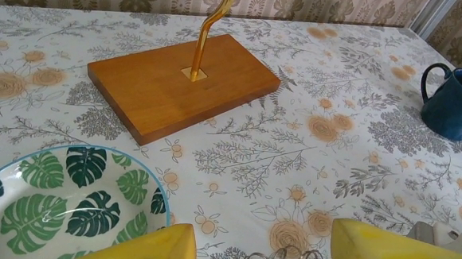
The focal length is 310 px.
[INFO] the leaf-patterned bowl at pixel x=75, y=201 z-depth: 24.4 cm
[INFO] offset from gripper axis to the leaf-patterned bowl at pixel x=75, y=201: Left by 14.7 cm, down by 9.1 cm
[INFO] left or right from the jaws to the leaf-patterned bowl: Left
